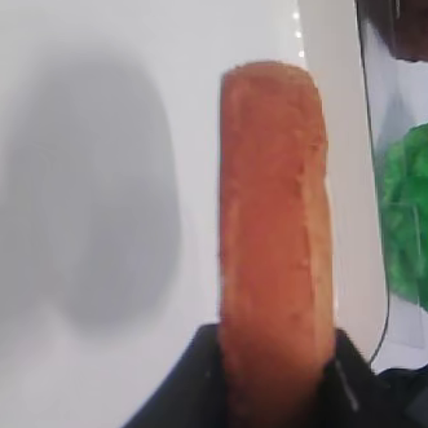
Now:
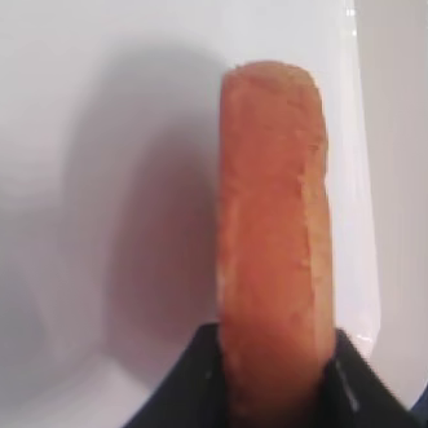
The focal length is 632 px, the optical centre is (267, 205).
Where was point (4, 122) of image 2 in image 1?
[45, 125]
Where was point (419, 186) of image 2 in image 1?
[361, 189]
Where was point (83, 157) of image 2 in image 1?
[98, 152]
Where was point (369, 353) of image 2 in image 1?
hidden
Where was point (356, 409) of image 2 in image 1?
on the gripper
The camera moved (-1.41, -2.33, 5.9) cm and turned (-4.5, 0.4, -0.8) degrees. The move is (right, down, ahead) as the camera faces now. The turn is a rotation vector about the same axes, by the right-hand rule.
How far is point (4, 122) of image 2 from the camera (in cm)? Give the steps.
In image 1: (45, 125)
Lens distortion: small
Corrected for the turn = (45, 125) rotated by (4.5, -0.4, 0.8) degrees = (39, 70)
Shift in y = 70 - 122 = -52 px
Pixels from centre = 70 - 205 = -135 px
Depth = (focal length · move down - pixels from centre · move ahead) / shift = (632 · (-2.33) - (-135) · 5.9) / (-52) = (-1472.56 - (-796.5)) / (-52) = -676.06 / (-52) = 13.0 cm
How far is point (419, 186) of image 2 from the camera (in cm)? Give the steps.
In image 1: (361, 189)
Lens distortion: small
Corrected for the turn = (361, 189) rotated by (4.5, -0.4, 0.8) degrees = (358, 140)
Shift in x = 358 - 419 = -61 px
Pixels from centre = 358 - 267 = 91 px
Depth = (focal length · move right - pixels from centre · move ahead) / shift = (632 · (-1.41) - 91 · 5.9) / (-61) = (-891.12 - 536.9) / (-61) = -1428.02 / (-61) = 23.4 cm
